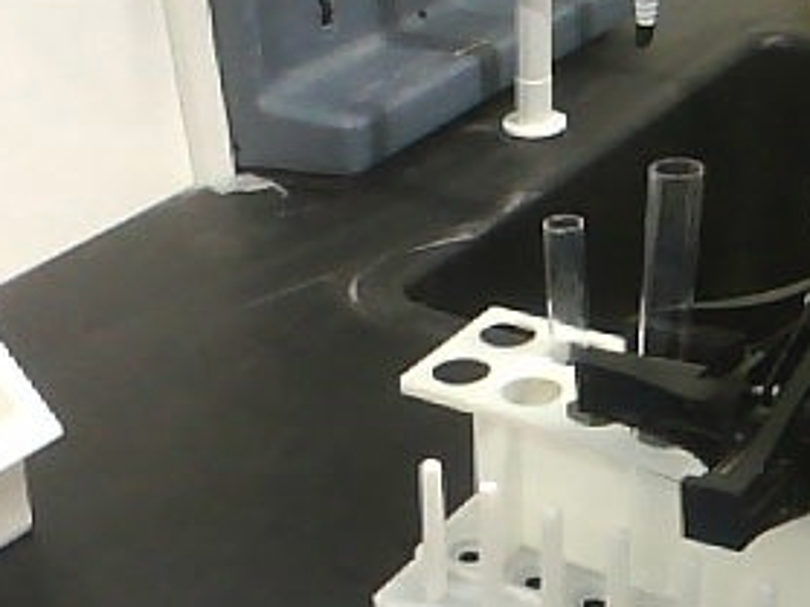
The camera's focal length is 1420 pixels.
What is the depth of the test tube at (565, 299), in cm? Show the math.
True size ≈ 5.7 cm
Edge pixels: (563, 213), (568, 358)
Size in the image = sqrt((568 - 563)^2 + (358 - 213)^2) = 145 px
Distance from the camera = focal length * true size / size in the image = 1420 * 5.7 / 145 = 55.8 cm
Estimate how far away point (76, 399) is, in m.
0.747
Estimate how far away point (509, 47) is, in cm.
101.2
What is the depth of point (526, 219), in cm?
91.6
